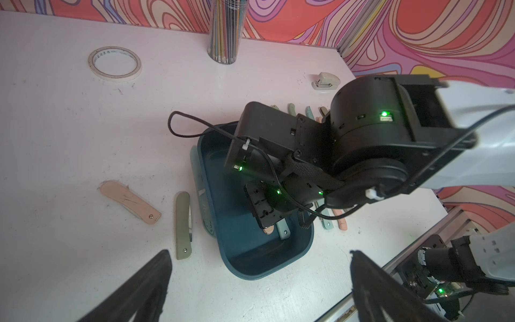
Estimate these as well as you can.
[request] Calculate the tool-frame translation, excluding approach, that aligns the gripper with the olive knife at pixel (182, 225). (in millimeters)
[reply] Left: 124 mm / down: 137 mm.
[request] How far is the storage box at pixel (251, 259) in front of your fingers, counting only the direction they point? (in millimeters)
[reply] 132 mm.
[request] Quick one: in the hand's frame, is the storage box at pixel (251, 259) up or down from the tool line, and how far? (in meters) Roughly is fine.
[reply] Down: 0.19 m.
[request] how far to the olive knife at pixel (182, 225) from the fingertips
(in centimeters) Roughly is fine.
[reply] 24 cm.
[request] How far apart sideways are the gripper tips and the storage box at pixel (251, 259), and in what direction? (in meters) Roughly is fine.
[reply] Left: 0.01 m.
